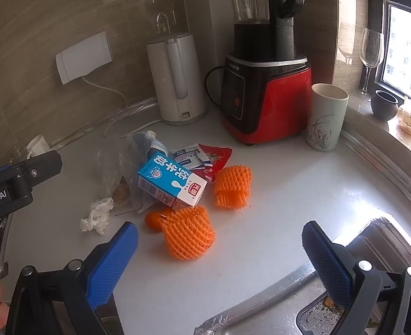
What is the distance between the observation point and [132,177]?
1.192ft

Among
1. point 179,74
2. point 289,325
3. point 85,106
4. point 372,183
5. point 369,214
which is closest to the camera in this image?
point 289,325

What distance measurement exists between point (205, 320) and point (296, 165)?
0.336 meters

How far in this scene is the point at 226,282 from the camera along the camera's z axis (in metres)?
0.249

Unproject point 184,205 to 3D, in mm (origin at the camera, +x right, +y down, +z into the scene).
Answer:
(-34, 60, 312)

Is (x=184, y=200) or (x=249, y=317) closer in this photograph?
(x=249, y=317)

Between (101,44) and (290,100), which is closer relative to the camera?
(290,100)

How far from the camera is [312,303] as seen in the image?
0.652 ft

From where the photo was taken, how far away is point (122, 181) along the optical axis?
0.378 meters

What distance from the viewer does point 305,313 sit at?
0.628 ft

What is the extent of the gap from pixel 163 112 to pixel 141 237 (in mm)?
374

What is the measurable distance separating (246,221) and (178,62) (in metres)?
0.359

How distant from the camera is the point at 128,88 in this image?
640 millimetres

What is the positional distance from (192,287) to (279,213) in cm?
18.8

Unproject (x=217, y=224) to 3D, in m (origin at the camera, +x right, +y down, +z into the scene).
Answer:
(0.020, 0.094, 0.323)

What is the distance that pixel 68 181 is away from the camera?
1.554 ft

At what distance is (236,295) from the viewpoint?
0.231 meters

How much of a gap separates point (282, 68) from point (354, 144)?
256 mm

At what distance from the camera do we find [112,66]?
1.864 ft

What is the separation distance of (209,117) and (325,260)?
54.6 cm

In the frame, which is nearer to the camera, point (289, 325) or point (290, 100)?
point (289, 325)

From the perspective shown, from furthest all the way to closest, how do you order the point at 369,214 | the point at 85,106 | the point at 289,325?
the point at 85,106 > the point at 369,214 > the point at 289,325

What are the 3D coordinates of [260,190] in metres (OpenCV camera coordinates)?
(0.103, 0.043, 0.358)
